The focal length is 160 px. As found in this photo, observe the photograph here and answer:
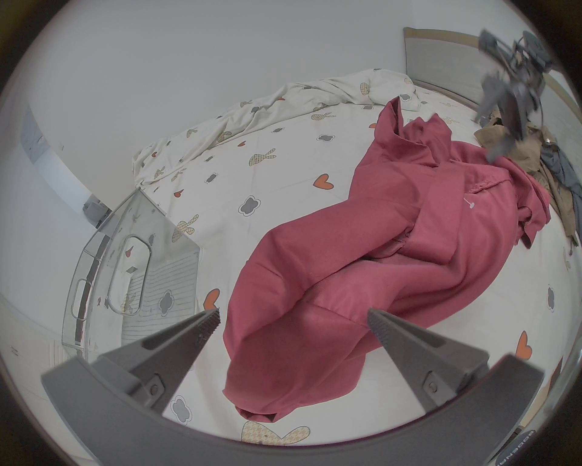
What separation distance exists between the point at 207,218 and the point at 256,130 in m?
0.439

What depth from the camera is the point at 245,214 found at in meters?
0.282

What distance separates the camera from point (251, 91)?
70.6cm

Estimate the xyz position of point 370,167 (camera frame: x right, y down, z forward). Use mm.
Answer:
(122, -103, 216)

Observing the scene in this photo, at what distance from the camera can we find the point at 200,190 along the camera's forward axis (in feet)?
1.304

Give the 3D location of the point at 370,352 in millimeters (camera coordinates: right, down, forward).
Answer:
(80, 119, 124)

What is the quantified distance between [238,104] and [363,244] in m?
1.046

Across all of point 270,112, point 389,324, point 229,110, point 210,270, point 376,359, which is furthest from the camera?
point 229,110

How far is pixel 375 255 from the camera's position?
0.450 feet

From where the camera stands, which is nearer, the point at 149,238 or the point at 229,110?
the point at 149,238

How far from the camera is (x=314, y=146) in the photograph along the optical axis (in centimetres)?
35.5

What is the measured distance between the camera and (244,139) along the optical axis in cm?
53.1

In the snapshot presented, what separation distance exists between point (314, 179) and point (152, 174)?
2.981ft

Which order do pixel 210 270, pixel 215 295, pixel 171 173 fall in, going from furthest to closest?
pixel 171 173 → pixel 210 270 → pixel 215 295

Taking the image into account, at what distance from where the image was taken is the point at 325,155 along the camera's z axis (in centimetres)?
32.0

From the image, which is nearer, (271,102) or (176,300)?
(176,300)

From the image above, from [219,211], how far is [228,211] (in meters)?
0.026

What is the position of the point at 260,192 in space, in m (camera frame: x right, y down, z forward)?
(-0.060, -0.083, 0.306)

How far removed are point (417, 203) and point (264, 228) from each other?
0.712 feet

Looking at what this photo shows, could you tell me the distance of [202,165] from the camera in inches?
20.14

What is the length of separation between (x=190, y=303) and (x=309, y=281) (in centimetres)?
20.3

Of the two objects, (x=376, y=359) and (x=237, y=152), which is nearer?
(x=376, y=359)

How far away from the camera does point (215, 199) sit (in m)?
0.345
